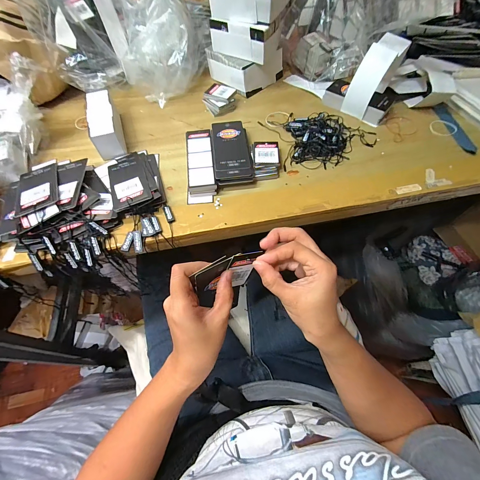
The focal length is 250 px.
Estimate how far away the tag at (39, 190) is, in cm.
33.2
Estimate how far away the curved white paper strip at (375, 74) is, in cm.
41.2
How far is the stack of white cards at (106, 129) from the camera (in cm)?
39.7
